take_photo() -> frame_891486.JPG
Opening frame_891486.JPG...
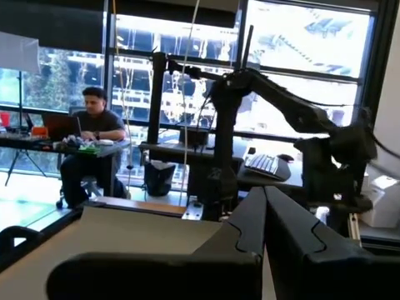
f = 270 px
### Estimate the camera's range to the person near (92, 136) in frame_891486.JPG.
7.6 ft

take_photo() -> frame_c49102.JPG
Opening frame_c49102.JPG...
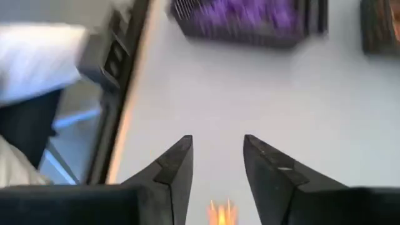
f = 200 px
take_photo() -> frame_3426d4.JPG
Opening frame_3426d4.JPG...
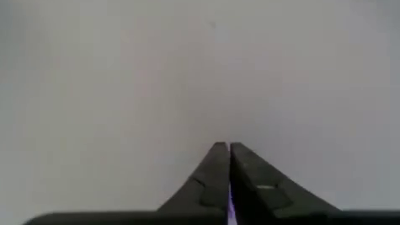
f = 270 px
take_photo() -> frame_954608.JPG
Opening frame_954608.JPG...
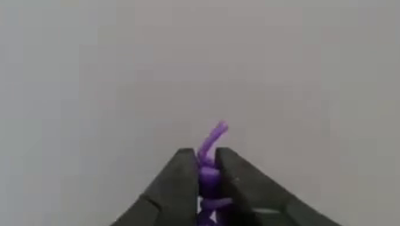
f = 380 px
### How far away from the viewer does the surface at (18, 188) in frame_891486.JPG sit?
10.4 ft

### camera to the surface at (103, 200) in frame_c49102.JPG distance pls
0.1 ft

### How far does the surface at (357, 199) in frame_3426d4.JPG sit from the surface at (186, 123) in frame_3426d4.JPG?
0.3 ft

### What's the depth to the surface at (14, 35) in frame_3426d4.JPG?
0.4 ft

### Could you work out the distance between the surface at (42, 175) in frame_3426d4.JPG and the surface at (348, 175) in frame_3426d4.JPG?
0.4 ft

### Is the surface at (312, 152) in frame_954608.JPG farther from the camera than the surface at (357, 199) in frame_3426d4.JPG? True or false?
True

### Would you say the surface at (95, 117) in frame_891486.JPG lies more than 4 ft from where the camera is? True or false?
True

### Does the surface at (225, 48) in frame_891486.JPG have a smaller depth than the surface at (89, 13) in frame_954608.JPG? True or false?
False

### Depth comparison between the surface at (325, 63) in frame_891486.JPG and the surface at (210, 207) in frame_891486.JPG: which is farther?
The surface at (325, 63) in frame_891486.JPG

